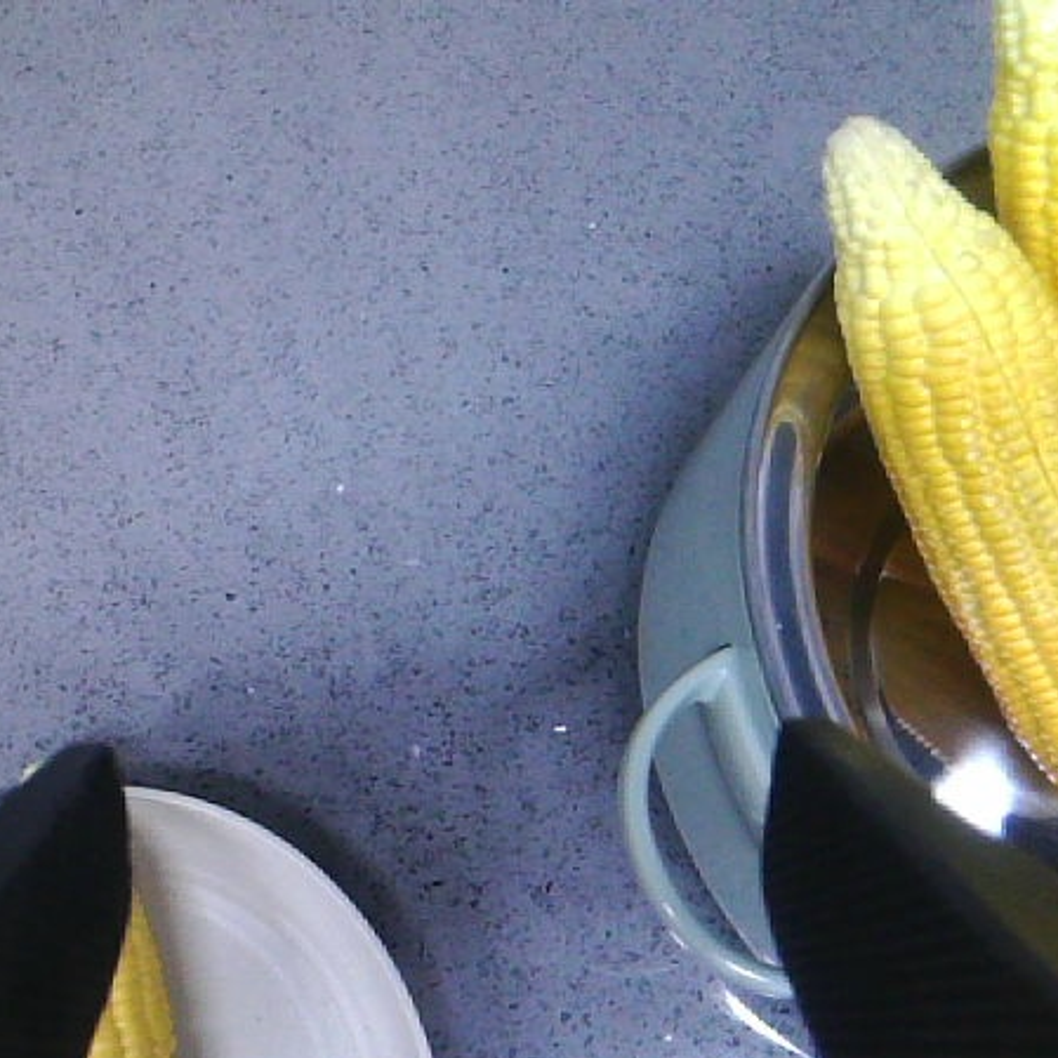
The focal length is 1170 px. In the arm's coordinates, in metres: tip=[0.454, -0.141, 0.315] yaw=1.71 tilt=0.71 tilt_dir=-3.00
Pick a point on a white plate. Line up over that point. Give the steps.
White plate: at (300, 1035)
Going straight down, the gripper lands at: (424, 886)
Error right in the picture ≈ -0.035 m
Error up in the picture ≈ -0.041 m
Picture right, in the arm's axes = (cos(yaw), sin(yaw)) = (cos(1.71), sin(1.71)) = (-0.139, 0.990)
Picture up, in the arm's axes = (-sin(yaw), cos(yaw)) = (-0.990, -0.139)
Move = error right × picture right + error up × picture up = -0.035 × (-0.139, 0.990) + (-0.041) × (-0.990, -0.139) = (0.045, -0.029) m
Goal = tip + move = (0.454, -0.141) + (0.045, -0.029) = (0.499, -0.170) m
Distance to move = √(0.045² + (-0.029)²) = 0.054 m
Lined up to begin with (within 0.02 m)? 0.054 ≥ 0.02, so no
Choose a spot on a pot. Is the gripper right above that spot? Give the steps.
Pot: at (788, 606)
Going straight down, the gripper lands at: (424, 886)
Error right in the picture ≈ 0.074 m
Error up in the picture ≈ 0.052 m
Picture right, in the arm's axes = (cos(yaw), sin(yaw)) = (cos(1.71), sin(1.71)) = (-0.139, 0.990)
Picture up, in the arm's axes = (-sin(yaw), cos(yaw)) = (-0.990, -0.139)
Move = error right × picture right + error up × picture up = 0.074 × (-0.139, 0.990) + 0.052 × (-0.990, -0.139) = (-0.062, 0.066) m
Goal = tip + move = (0.454, -0.141) + (-0.062, 0.066) = (0.392, -0.075) m
Distance to move = √((-0.062)² + 0.066²) = 0.091 m
Lined up (within 0.02 m)? 0.091 ≥ 0.02, so no
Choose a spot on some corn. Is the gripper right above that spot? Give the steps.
Corn: at (1033, 517)
Going straight down, the gripper lands at: (424, 886)
Error right in the picture ≈ 0.131 m
Error up in the picture ≈ 0.075 m
Picture right, in the arm's axes = (cos(yaw), sin(yaw)) = (cos(1.71), sin(1.71)) = (-0.139, 0.990)
Picture up, in the arm's axes = (-sin(yaw), cos(yaw)) = (-0.990, -0.139)
Move = error right × picture right + error up × picture up = 0.131 × (-0.139, 0.990) + 0.075 × (-0.990, -0.139) = (-0.092, 0.119) m
Goal = tip + move = (0.454, -0.141) + (-0.092, 0.119) = (0.362, -0.022) m
Distance to move = √((-0.092)² + 0.119²) = 0.150 m
Lined up (within 0.02 m)? 0.150 ≥ 0.02, so no
